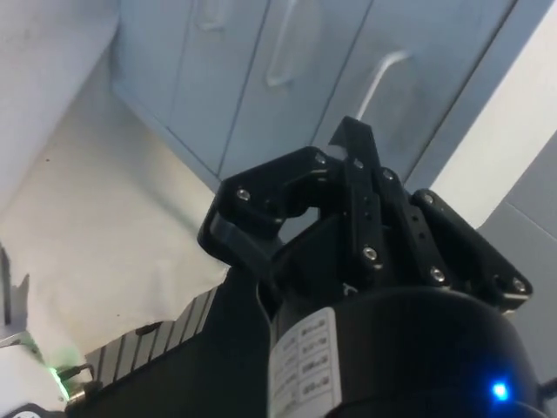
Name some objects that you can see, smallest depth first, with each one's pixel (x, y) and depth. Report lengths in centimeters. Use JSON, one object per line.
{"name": "grey cabinet", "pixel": [406, 68], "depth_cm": 31.0}
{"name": "grey cabinet", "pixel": [305, 46], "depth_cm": 35.6}
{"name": "grey cabinet", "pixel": [222, 36], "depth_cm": 41.1}
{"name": "grey cabinet", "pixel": [148, 48], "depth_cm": 48.5}

